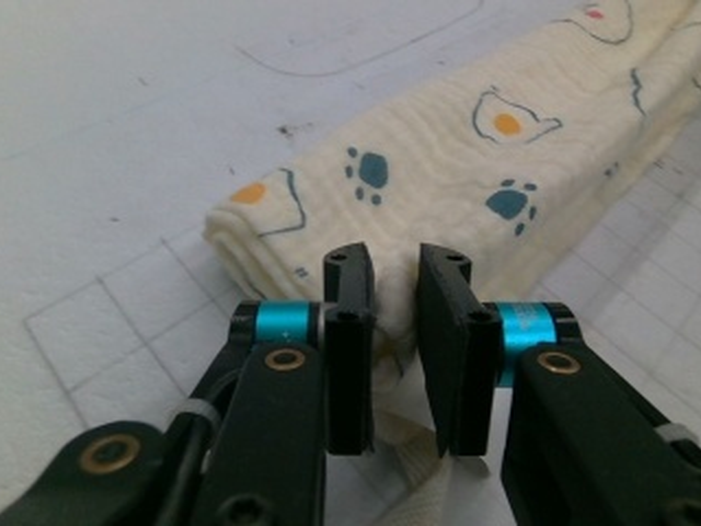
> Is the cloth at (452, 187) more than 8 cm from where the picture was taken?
yes
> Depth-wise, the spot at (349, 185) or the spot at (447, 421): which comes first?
the spot at (447, 421)
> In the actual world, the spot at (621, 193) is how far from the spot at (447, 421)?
14.3 cm
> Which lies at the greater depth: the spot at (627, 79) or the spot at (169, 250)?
the spot at (627, 79)
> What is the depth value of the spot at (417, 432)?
9.7 cm
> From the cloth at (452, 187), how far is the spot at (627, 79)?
10.9 cm
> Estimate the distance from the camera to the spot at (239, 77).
18.4 cm
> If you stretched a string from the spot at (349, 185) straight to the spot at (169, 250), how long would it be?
5.5 cm
